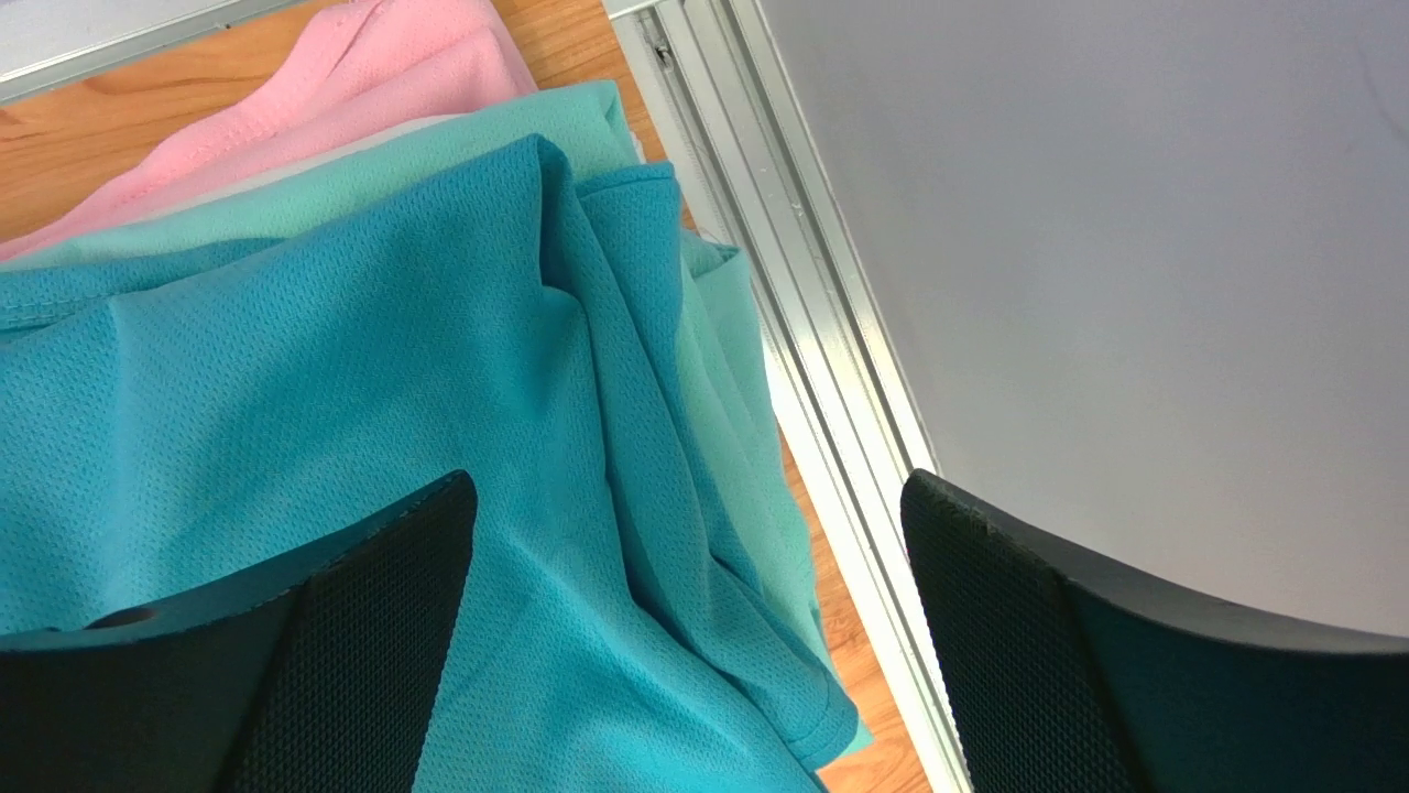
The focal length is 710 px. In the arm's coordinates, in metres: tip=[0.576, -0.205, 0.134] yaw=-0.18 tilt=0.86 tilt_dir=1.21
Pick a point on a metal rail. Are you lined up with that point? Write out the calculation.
Metal rail: pixel (794, 330)
Where the gripper would land if lowered straight down: (666, 454)
Offset right in the image ≈ 0.069 m
Offset up in the image ≈ 0.037 m
Image right, in the arm's axes = (cos(yaw), sin(yaw)) = (cos(-0.18), sin(-0.18)) = (0.984, -0.179)
Image up, in the arm's axes = (-sin(yaw), cos(yaw)) = (0.179, 0.984)
Move = offset right · image right + offset up · image up = 0.069 · (0.984, -0.179) + 0.037 · (0.179, 0.984) = (0.075, 0.024) m
Target = tip + move = (0.576, -0.205) + (0.075, 0.024) = (0.651, -0.181) m
Length of the move = √(0.075² + 0.024²) = 0.079 m
Lined up (within 0.02 m)? 0.079 ≥ 0.02, so no
